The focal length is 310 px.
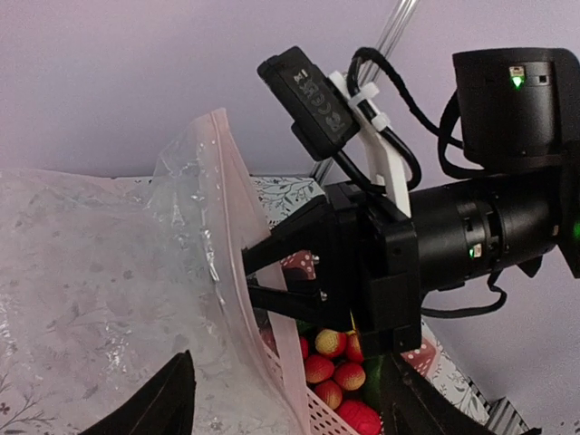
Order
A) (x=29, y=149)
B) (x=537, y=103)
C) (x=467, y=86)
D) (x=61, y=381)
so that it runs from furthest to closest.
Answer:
(x=29, y=149) → (x=61, y=381) → (x=467, y=86) → (x=537, y=103)

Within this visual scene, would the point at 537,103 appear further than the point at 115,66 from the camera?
No

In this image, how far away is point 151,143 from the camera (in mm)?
545

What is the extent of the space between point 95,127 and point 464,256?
1.842 feet

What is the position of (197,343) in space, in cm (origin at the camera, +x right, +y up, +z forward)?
(-11.6, -16.8, 36.4)

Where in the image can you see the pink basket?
[313,410]

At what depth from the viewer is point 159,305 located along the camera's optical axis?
383 mm

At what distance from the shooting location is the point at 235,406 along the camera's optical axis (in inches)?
12.54

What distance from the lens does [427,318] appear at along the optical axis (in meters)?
0.582

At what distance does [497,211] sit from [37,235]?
1.770 ft

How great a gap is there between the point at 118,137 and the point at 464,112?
0.546 meters

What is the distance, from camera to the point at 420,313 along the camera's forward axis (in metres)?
0.117

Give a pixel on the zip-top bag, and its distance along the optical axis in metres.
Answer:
(110,273), 0.384 metres

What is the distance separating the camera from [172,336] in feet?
1.170

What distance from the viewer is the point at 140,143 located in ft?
1.739

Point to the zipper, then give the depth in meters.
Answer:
(228, 194), 0.136 meters

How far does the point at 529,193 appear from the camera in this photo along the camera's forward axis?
131 mm

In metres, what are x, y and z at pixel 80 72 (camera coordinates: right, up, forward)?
(-0.329, 0.224, 0.381)

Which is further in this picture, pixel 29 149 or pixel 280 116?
pixel 280 116

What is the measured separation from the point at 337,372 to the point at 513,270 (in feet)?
1.286
